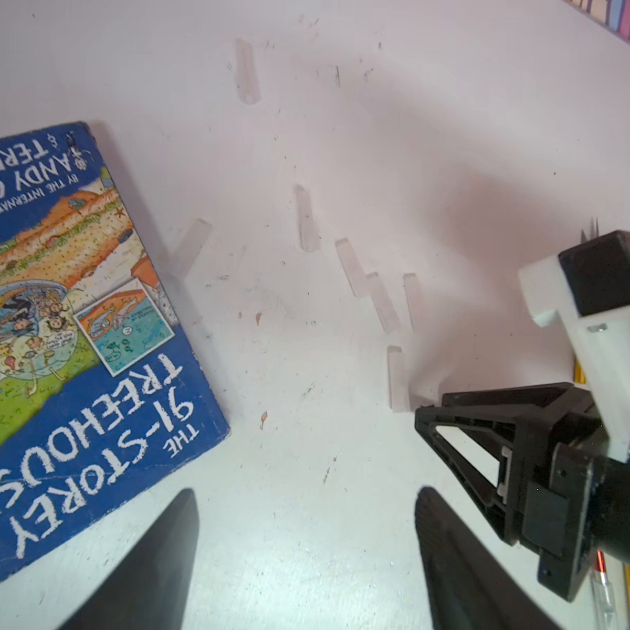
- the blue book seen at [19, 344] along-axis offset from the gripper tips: 9.0 cm.
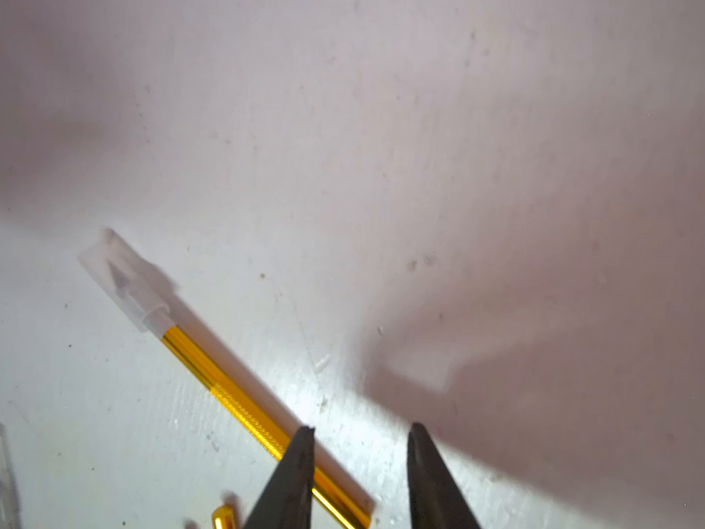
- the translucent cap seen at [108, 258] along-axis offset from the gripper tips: 6.6 cm.
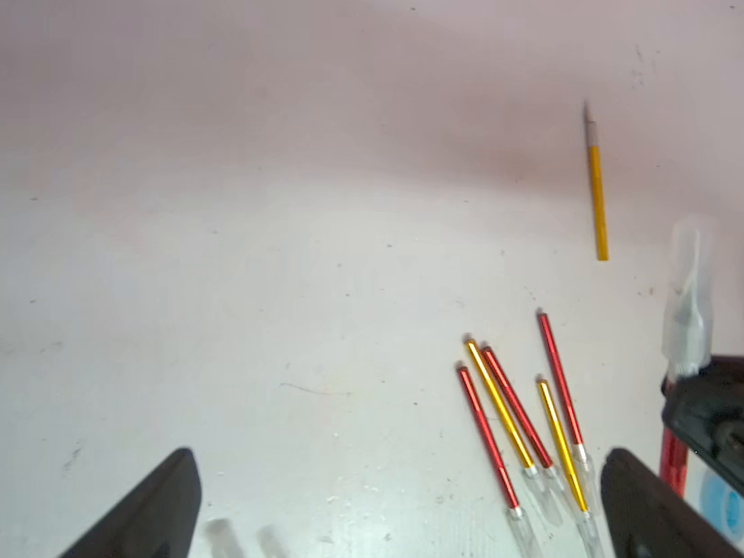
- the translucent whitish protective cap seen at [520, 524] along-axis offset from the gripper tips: 12.3 cm.
